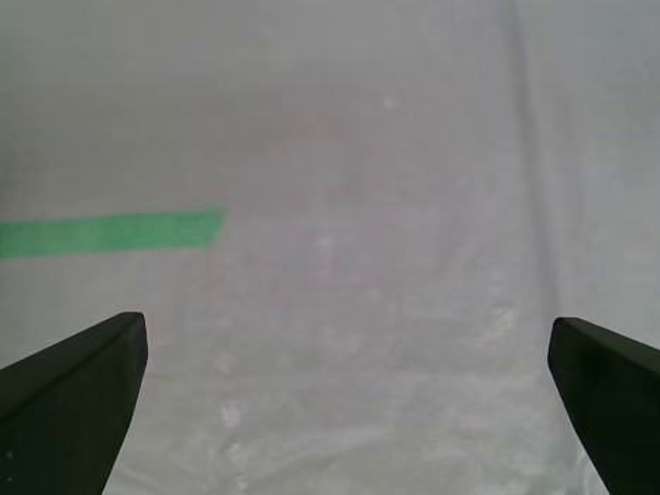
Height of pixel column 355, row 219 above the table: 0.0 inches
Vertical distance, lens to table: 10.8 inches
